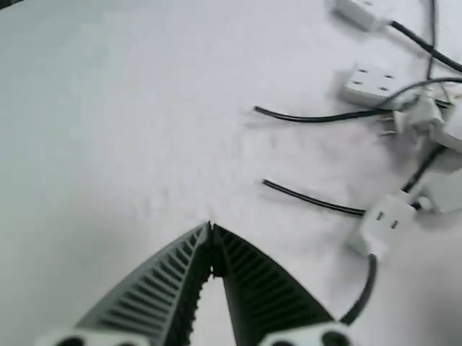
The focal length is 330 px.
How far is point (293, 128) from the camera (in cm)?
30.1
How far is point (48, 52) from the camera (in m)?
0.39
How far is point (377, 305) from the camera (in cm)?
25.0
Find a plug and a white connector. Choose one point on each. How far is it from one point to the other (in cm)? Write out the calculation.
Plug: pixel (369, 84), depth ≈ 27.4 cm
White connector: pixel (390, 216), depth ≈ 25.0 cm
Gap in the image plane ≈ 10.8 cm
Depth gap = 27.4 - 25.0 = 2.4 cm
Straight-line distance = √(gap in the image plane² + depth gap²) = √(10.8² + 2.4²) = 11.1 cm
